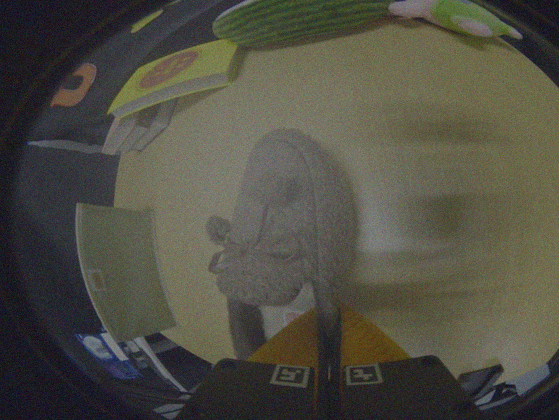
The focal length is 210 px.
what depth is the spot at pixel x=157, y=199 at 14.5in.
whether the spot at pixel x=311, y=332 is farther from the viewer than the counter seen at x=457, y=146 Nope.
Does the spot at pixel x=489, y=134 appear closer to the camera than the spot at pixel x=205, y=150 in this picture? Yep.
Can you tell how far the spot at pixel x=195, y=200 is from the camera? 11.4in.
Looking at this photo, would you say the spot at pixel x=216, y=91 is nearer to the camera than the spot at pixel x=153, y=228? Yep.
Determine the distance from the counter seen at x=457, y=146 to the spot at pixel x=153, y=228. 19.3in.
